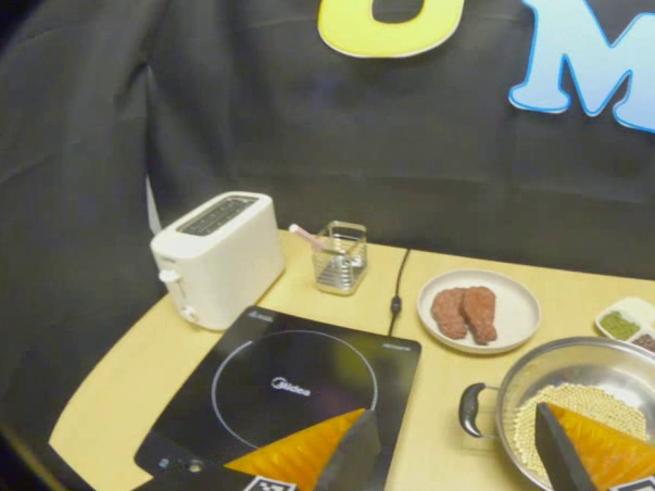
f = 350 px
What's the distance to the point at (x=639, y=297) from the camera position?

Around 19.6 in.

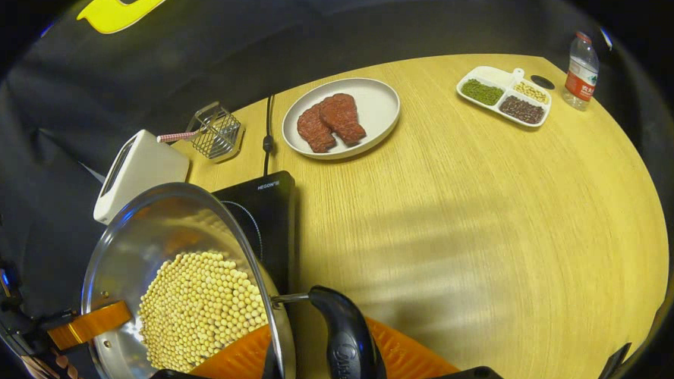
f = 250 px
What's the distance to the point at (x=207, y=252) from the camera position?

Around 7.7 in.

